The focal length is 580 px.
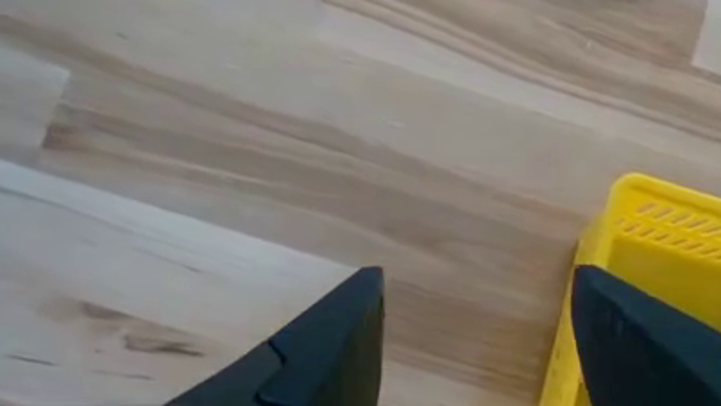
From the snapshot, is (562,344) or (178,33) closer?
(562,344)

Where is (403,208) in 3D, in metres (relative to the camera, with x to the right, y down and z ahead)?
(0.019, 0.002, 0.251)

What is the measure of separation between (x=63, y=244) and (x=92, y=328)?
3.7 centimetres

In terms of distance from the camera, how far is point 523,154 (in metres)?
0.252

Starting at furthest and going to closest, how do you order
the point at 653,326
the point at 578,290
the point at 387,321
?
the point at 387,321 → the point at 578,290 → the point at 653,326

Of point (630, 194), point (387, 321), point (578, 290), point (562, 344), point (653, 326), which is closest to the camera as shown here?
point (653, 326)

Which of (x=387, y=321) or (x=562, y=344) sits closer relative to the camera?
(x=562, y=344)

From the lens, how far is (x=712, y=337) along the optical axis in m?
0.070

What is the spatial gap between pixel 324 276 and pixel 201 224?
2.22 inches

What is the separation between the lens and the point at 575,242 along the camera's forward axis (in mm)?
248

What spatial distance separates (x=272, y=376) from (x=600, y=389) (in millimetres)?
53

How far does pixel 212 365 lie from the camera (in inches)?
9.79

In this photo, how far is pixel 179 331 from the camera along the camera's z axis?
9.85 inches

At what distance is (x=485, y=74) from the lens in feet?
0.838

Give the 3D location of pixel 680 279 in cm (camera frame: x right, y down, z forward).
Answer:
(14.2, 3.4, 24.1)

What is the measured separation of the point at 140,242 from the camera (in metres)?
0.254

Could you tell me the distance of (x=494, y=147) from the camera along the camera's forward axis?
25.2 centimetres

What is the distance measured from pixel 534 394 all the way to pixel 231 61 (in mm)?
195

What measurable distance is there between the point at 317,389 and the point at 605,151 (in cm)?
22.2

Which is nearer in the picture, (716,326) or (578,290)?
(578,290)

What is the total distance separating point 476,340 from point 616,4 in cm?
16.7

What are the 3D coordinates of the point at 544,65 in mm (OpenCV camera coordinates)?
(84, -63, 255)

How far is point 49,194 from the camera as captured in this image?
0.841ft
